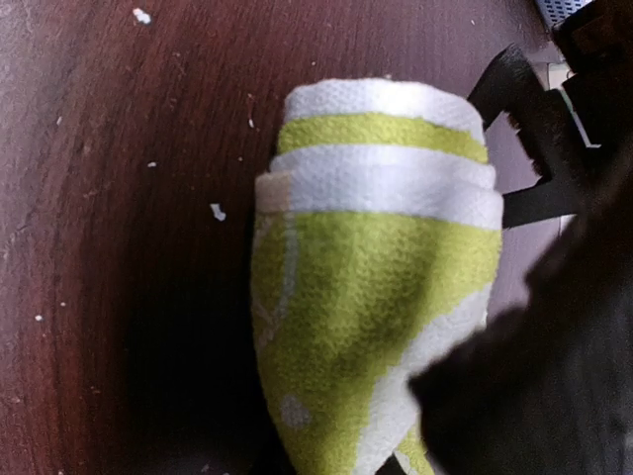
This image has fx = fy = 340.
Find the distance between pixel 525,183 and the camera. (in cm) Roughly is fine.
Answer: ~25 cm
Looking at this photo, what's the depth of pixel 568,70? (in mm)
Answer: ~320 mm
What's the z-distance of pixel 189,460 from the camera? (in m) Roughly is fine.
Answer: ~0.08 m
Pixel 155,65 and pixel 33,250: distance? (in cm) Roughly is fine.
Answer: ~5 cm
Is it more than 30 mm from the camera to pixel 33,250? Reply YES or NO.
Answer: YES
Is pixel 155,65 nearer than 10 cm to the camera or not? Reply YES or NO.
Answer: YES
